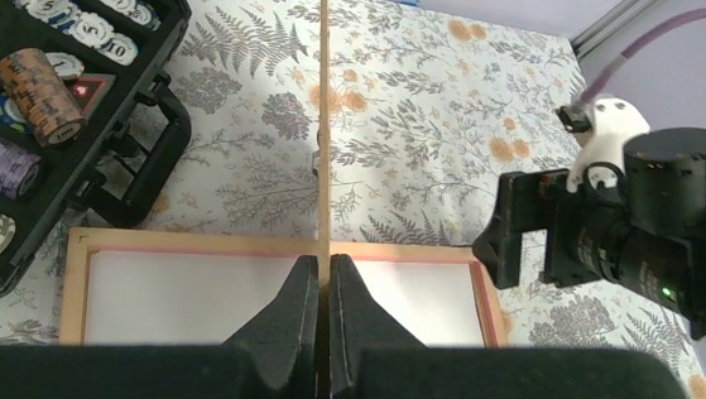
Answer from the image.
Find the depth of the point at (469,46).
It's 81.3 centimeters away.
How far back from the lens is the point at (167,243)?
It's 47.7 centimeters away.
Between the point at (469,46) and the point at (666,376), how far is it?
Roughly 83.0 centimeters.
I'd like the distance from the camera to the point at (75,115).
Maybe 41.0 centimeters.
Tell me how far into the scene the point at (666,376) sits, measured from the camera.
Around 3.4 centimeters.
